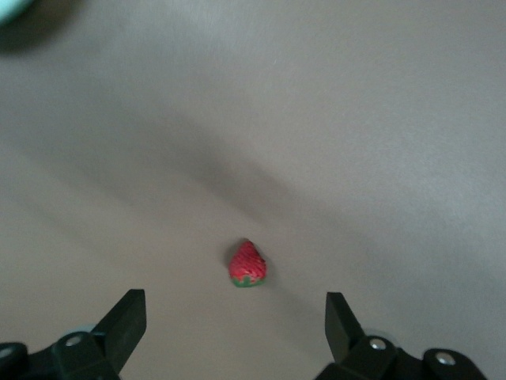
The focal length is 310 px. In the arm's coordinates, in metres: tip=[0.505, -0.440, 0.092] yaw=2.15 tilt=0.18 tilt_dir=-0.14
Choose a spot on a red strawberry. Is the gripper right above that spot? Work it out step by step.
Red strawberry: at (247, 267)
Where the gripper would land: (256, 242)
Offset right in the image: about -0.006 m
Offset up in the image: about -0.013 m
Image right, in the arm's axes = (cos(yaw), sin(yaw)) = (cos(2.15), sin(2.15)) = (-0.547, 0.837)
Image up, in the arm's axes = (-sin(yaw), cos(yaw)) = (-0.837, -0.547)
Move = offset right * image right + offset up * image up = -0.006 * (-0.547, 0.837) + (-0.013) * (-0.837, -0.547) = (0.014, 0.002) m
New position = tip + move = (0.505, -0.440) + (0.014, 0.002) = (0.519, -0.438) m
Length of the move = sqrt(0.014^2 + 0.002^2) = 0.014 m
Lined up (within 0.02 m)? 0.014 < 0.02, so yes
